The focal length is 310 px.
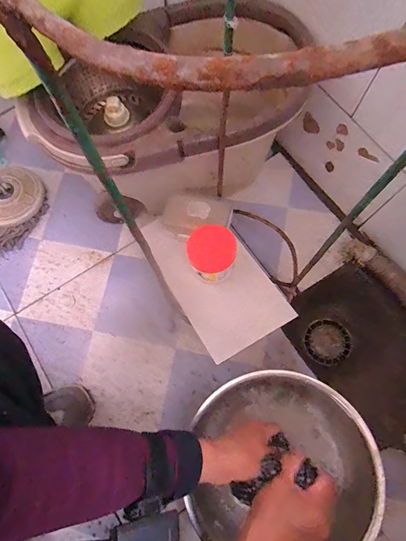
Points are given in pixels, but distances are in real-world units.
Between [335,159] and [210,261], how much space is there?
0.362 metres

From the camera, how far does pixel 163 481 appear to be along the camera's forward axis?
321mm

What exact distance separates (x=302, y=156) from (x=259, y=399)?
1.684ft

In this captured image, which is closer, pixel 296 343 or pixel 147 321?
pixel 147 321

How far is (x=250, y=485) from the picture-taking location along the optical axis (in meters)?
0.387

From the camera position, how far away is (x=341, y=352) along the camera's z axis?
0.684m

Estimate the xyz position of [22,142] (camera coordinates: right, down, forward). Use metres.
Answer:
(-0.484, -0.338, 0.835)

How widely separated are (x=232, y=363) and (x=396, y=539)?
1.297 ft

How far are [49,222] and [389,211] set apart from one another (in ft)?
2.362

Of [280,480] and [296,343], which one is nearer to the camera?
[280,480]

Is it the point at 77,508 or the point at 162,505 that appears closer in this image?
the point at 77,508

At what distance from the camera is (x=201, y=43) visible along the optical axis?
2.050ft

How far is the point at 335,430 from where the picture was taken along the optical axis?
0.547 m

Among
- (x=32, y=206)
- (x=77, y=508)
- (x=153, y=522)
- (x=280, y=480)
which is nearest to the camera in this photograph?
(x=77, y=508)

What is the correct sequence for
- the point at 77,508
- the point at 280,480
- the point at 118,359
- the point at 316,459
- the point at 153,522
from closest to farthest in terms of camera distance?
the point at 77,508
the point at 153,522
the point at 280,480
the point at 316,459
the point at 118,359

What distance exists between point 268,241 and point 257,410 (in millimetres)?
384

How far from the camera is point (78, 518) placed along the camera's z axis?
0.276 meters

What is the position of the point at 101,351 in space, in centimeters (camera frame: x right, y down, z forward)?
(-21.1, 17.1, 62.0)

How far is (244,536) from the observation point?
34.9 centimetres

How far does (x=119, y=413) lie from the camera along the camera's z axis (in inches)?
22.78

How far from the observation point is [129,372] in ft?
1.998

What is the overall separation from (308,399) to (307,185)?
1.524 feet

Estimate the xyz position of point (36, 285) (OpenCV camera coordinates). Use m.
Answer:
(-0.373, 0.036, 0.666)
